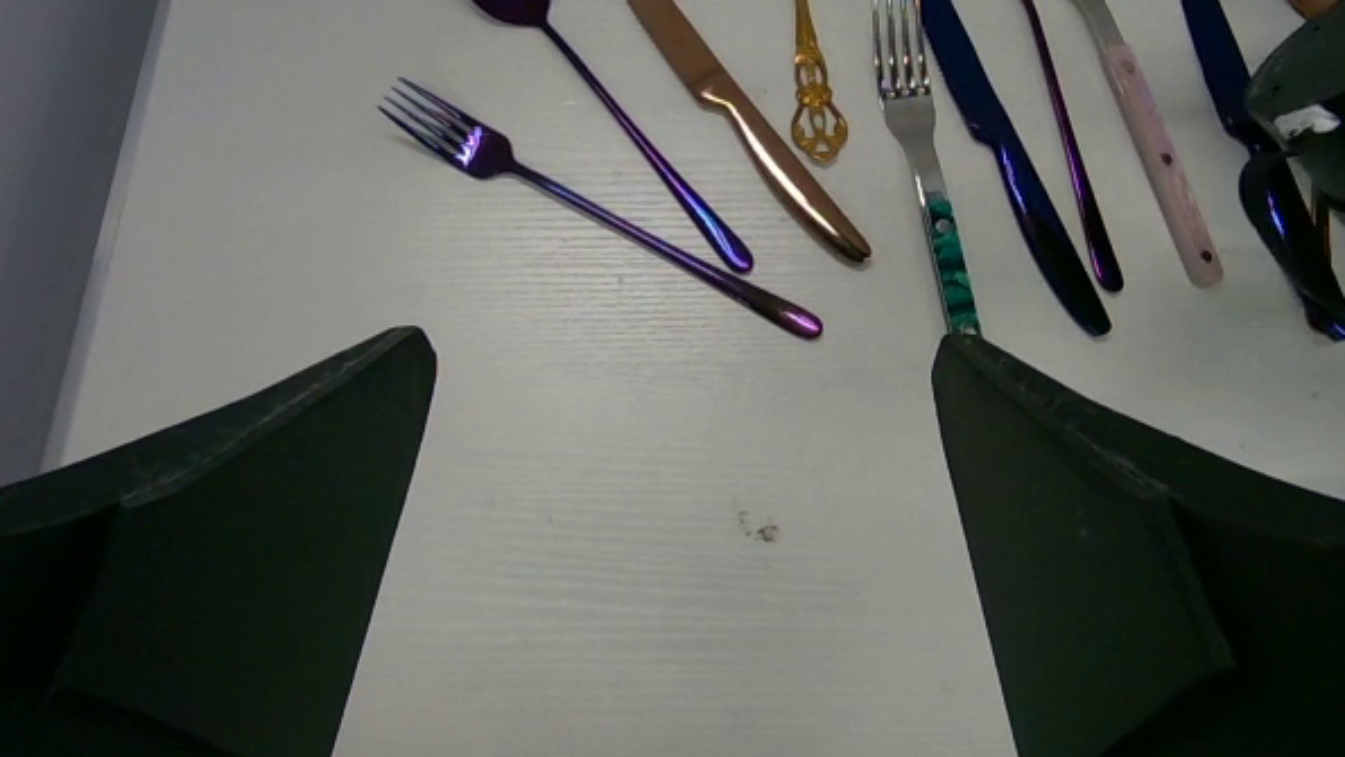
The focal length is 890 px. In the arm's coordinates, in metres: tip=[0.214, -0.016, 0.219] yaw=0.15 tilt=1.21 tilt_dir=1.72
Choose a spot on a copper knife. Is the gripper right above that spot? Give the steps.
Copper knife: pixel (724, 100)
Spot straight below the gripper: (698, 467)
Offset right in the image ≈ 0.010 m
Offset up in the image ≈ 0.160 m
Image right, in the arm's axes = (cos(yaw), sin(yaw)) = (cos(0.15), sin(0.15)) = (0.989, 0.149)
Image up, in the arm's axes = (-sin(yaw), cos(yaw)) = (-0.149, 0.989)
Move = offset right × image right + offset up × image up = 0.010 × (0.989, 0.149) + 0.160 × (-0.149, 0.989) = (-0.014, 0.160) m
Goal = tip + move = (0.214, -0.016) + (-0.014, 0.160) = (0.200, 0.144) m
Distance to move = √((-0.014)² + 0.160²) = 0.161 m
Lined up (within 0.02 m)? 0.161 ≥ 0.02, so no
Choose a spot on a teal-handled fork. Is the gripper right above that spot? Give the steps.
Teal-handled fork: pixel (916, 132)
Spot straight below the gripper: (698, 467)
Offset right in the image ≈ 0.097 m
Offset up in the image ≈ 0.146 m
Image right, in the arm's axes = (cos(yaw), sin(yaw)) = (cos(0.15), sin(0.15)) = (0.989, 0.149)
Image up, in the arm's axes = (-sin(yaw), cos(yaw)) = (-0.149, 0.989)
Move = offset right × image right + offset up × image up = 0.097 × (0.989, 0.149) + 0.146 × (-0.149, 0.989) = (0.074, 0.159) m
Goal = tip + move = (0.214, -0.016) + (0.074, 0.159) = (0.288, 0.143) m
Distance to move = √(0.074² + 0.159²) = 0.175 m
Lined up (within 0.02 m)? 0.175 ≥ 0.02, so no
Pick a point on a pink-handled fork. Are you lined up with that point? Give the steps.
Pink-handled fork: pixel (1120, 77)
Spot straight below the gripper: (698, 467)
Offset right in the image ≈ 0.191 m
Offset up in the image ≈ 0.170 m
Image right, in the arm's axes = (cos(yaw), sin(yaw)) = (cos(0.15), sin(0.15)) = (0.989, 0.149)
Image up, in the arm's axes = (-sin(yaw), cos(yaw)) = (-0.149, 0.989)
Move = offset right × image right + offset up × image up = 0.191 × (0.989, 0.149) + 0.170 × (-0.149, 0.989) = (0.164, 0.197) m
Goal = tip + move = (0.214, -0.016) + (0.164, 0.197) = (0.378, 0.181) m
Distance to move = √(0.164² + 0.197²) = 0.256 m
Lined up (within 0.02 m)? 0.256 ≥ 0.02, so no
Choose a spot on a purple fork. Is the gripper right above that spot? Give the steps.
Purple fork: pixel (464, 141)
Spot straight below the gripper: (698, 467)
Offset right in the image ≈ -0.105 m
Offset up in the image ≈ 0.138 m
Image right, in the arm's axes = (cos(yaw), sin(yaw)) = (cos(0.15), sin(0.15)) = (0.989, 0.149)
Image up, in the arm's axes = (-sin(yaw), cos(yaw)) = (-0.149, 0.989)
Move = offset right × image right + offset up × image up = -0.105 × (0.989, 0.149) + 0.138 × (-0.149, 0.989) = (-0.124, 0.121) m
Goal = tip + move = (0.214, -0.016) + (-0.124, 0.121) = (0.090, 0.105) m
Distance to move = √((-0.124)² + 0.121²) = 0.173 m
Lined up (within 0.02 m)? 0.173 ≥ 0.02, so no
